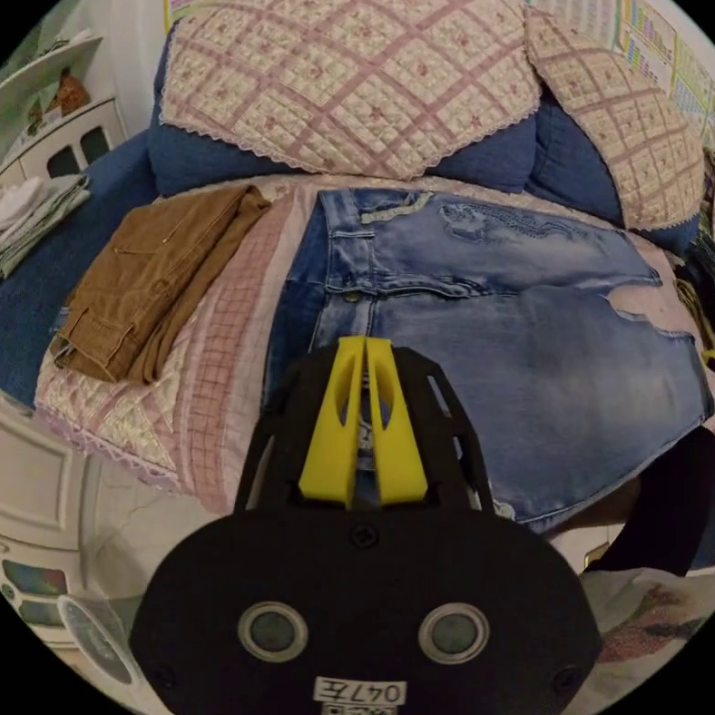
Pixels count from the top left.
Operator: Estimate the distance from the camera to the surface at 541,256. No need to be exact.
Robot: It's about 17in away.
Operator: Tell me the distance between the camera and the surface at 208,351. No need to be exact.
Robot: 14in, roughly.
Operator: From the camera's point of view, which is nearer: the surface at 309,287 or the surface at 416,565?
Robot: The closer one is the surface at 416,565.
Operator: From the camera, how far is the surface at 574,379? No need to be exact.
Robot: The camera is 12in from the surface at 574,379.
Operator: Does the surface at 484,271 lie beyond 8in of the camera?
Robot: yes
